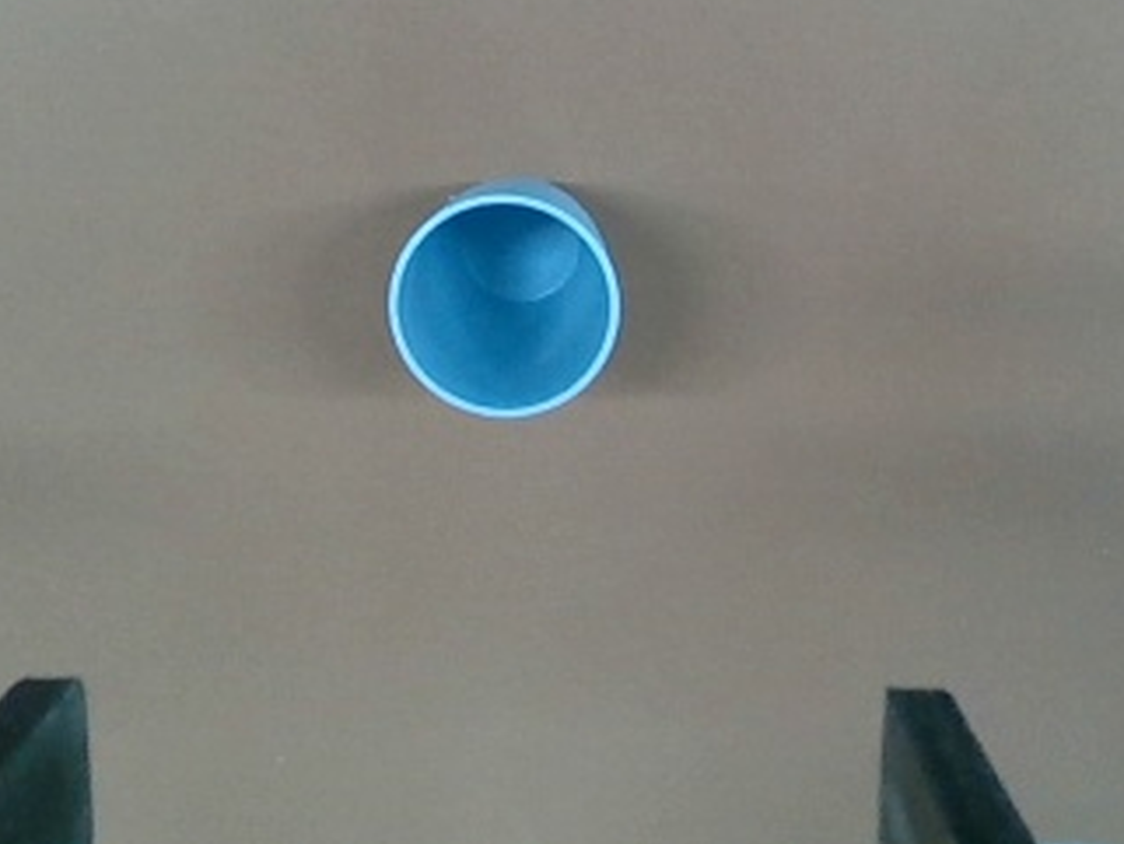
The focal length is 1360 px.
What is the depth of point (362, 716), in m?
0.61
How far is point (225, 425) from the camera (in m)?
0.58
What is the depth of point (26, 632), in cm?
60.3
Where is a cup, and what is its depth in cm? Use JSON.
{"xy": [502, 285], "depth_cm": 56.6}
